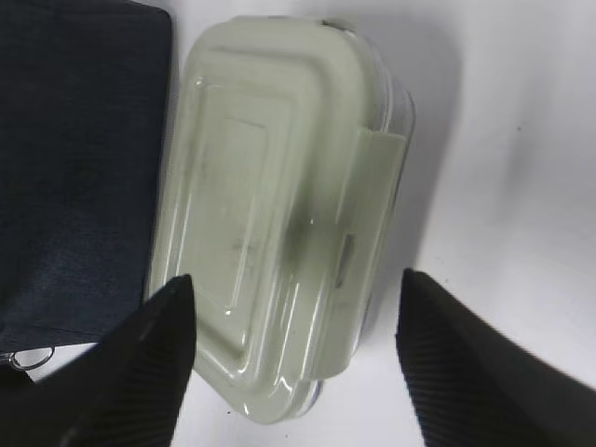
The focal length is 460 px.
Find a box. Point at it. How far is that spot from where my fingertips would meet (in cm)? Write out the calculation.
Where the fingertips would meet: at (295, 302), depth ≈ 12.1 cm
Box: at (270, 205), depth ≈ 16.4 cm
Forward = object depth − fingertip depth = 16.4 − 12.1 = 4.3 cm
Right of the fingertips ≈ -0.9 cm
Down from the fingertips ≈ -2.6 cm
Total distance = √(forward² + right² + down²) = √(4.3² + (-0.9)² + (-2.6)²) = 5.1 cm
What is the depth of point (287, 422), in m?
0.25
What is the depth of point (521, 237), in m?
0.16
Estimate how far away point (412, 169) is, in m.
0.20
